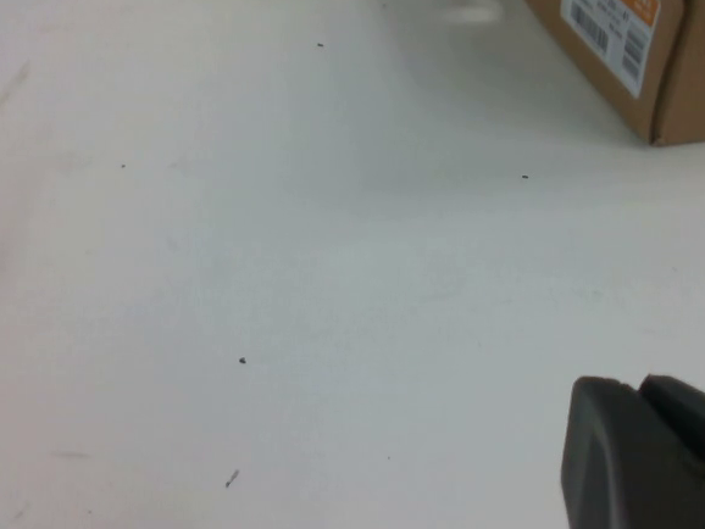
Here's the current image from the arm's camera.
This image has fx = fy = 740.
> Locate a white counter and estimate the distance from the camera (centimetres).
column 264, row 279, 32 cm
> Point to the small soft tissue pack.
I can't answer that: there isn't a small soft tissue pack in the photo.
